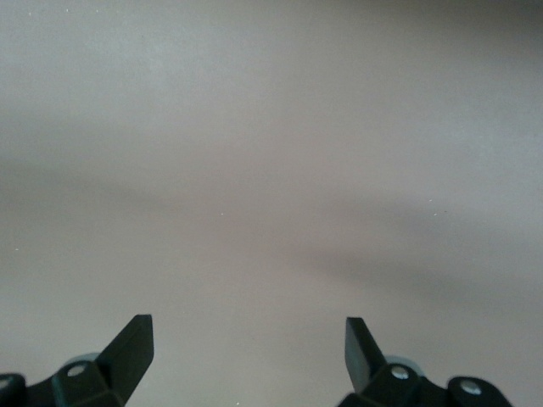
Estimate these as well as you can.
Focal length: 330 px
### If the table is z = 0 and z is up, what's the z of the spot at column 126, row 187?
It's 0.0cm up.

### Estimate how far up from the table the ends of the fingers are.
The tips are 33.9cm up.

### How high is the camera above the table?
It's 48.2cm up.

